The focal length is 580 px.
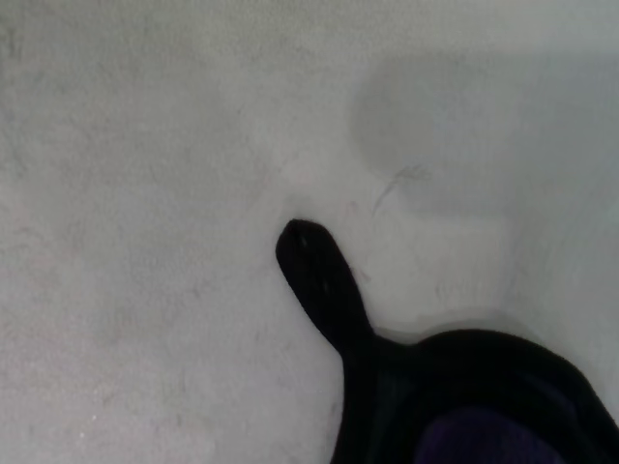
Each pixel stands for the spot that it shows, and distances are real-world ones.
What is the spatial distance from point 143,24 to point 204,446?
0.116 m

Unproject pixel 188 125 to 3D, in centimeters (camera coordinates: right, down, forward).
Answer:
(-3.5, -3.0, 16.3)

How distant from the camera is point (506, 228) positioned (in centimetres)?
17.6

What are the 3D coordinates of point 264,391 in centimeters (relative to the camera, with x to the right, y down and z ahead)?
(-1.4, 4.3, 16.1)

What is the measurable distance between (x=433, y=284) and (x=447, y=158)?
3.8 cm

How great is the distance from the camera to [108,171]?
15.9cm

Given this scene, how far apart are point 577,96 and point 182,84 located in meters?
0.119

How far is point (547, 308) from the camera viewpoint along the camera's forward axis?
0.176 metres

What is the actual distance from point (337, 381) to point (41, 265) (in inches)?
3.36

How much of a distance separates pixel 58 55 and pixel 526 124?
0.135 metres

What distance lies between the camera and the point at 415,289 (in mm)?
170

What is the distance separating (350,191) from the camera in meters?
0.169

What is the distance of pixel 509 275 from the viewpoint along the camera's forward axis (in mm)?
175

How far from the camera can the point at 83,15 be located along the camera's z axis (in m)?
0.160

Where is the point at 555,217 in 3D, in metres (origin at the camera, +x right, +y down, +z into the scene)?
(0.072, -0.005, 0.179)

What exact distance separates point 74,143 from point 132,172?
17mm

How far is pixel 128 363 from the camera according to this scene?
0.513ft

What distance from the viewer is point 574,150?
18.1cm
